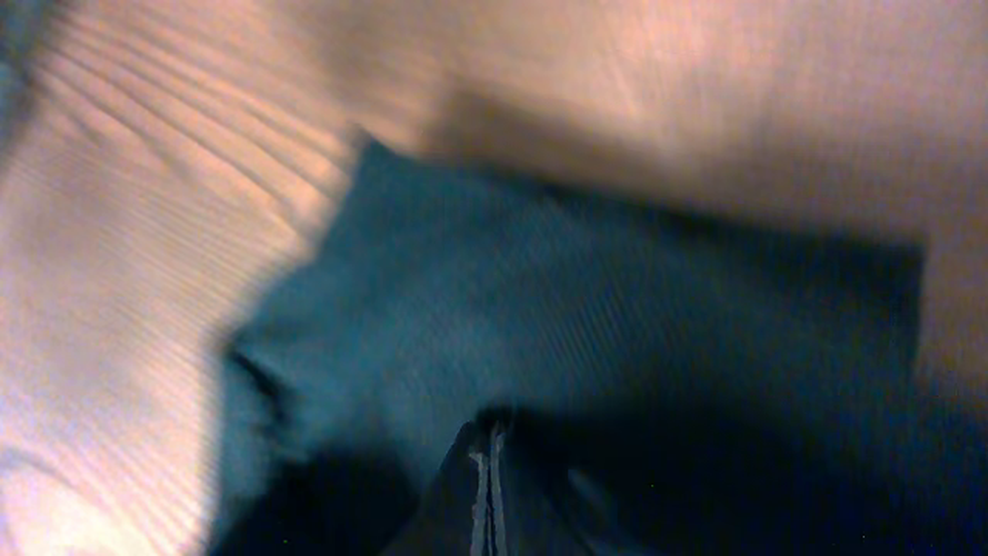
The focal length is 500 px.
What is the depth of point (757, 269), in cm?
14.5
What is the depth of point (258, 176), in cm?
23.3
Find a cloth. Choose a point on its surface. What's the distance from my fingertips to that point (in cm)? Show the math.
Where the fingertips would meet: pixel (488, 459), depth ≈ 9.5 cm
Cloth: pixel (690, 346), depth ≈ 15.0 cm
Forward = object depth − fingertip depth = 15.0 − 9.5 = 5.5 cm
Right of the fingertips ≈ 6.1 cm
Down from the fingertips ≈ -1.4 cm
Total distance = √(forward² + right² + down²) = √(5.5² + 6.1² + (-1.4)²) = 8.3 cm
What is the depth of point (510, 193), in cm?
17.8
